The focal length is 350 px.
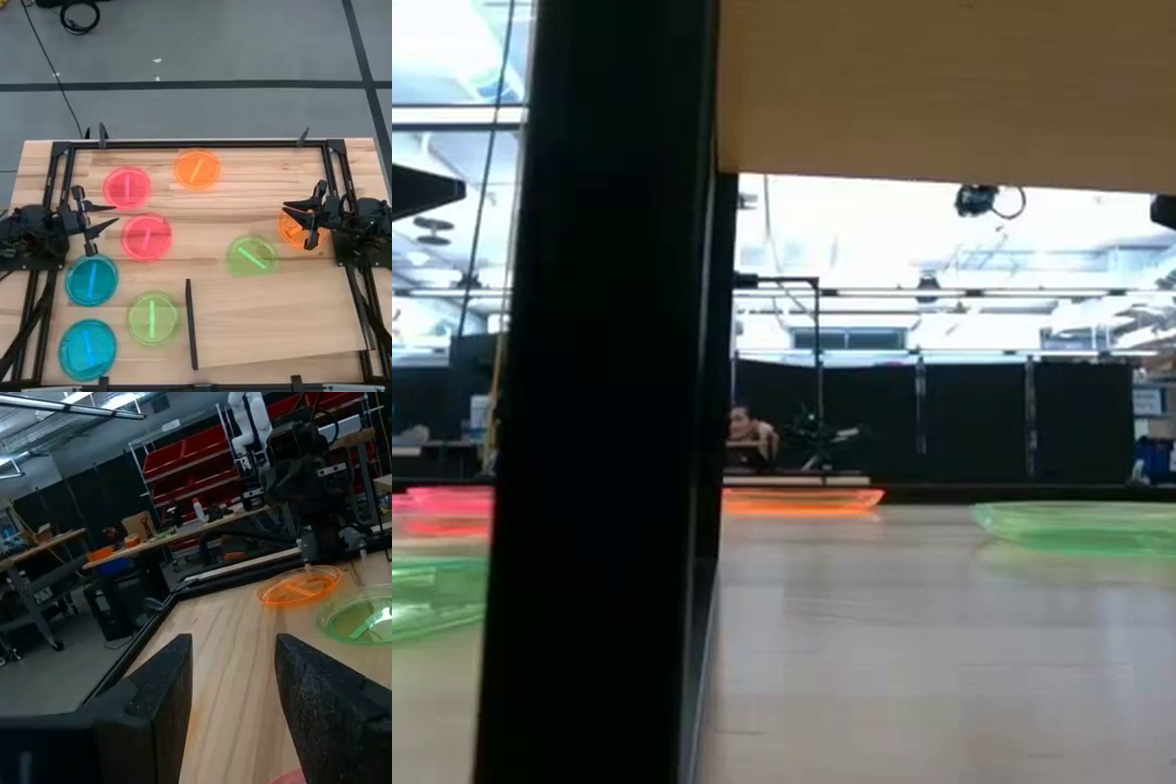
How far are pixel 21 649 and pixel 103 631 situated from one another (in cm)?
114.7

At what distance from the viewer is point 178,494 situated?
374.6cm

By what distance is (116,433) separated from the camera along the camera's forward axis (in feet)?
15.588

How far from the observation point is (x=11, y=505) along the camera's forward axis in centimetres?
460.8

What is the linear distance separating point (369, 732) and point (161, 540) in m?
3.147

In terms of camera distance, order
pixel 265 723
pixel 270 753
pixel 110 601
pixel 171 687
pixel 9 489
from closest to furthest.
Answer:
pixel 171 687 → pixel 270 753 → pixel 265 723 → pixel 110 601 → pixel 9 489

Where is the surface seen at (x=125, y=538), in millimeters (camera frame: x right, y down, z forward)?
(-703, -498, 3577)

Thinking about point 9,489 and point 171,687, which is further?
point 9,489

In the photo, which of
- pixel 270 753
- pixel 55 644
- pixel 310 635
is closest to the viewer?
pixel 270 753

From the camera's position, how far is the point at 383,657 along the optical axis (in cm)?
38.8

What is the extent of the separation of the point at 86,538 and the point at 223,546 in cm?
197.3

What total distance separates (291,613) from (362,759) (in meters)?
0.530

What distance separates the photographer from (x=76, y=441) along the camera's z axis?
477.9 cm

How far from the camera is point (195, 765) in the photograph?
13.48 inches

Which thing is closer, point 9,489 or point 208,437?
point 208,437

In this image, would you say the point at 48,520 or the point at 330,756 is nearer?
the point at 330,756

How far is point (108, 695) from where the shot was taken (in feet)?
0.221

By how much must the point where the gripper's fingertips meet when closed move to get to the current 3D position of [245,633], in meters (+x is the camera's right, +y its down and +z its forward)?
(0.066, 0.053, 0.460)

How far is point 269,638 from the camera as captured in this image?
0.521 metres

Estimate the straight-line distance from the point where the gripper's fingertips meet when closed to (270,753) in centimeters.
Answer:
25.8

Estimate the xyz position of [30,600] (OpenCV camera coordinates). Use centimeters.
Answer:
(-162.2, 12.3, 349.0)

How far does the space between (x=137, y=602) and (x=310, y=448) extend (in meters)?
2.822

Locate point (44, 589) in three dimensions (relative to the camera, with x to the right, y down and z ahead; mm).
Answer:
(-1567, 17, 3688)

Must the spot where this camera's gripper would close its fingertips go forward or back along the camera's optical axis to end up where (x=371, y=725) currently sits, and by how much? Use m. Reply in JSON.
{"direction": "back", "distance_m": 0.053}

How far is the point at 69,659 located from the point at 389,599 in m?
3.204

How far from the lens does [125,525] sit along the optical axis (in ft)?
11.500

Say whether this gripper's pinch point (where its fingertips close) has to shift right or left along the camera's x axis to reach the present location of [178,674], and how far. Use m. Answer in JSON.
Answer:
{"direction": "left", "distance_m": 0.018}
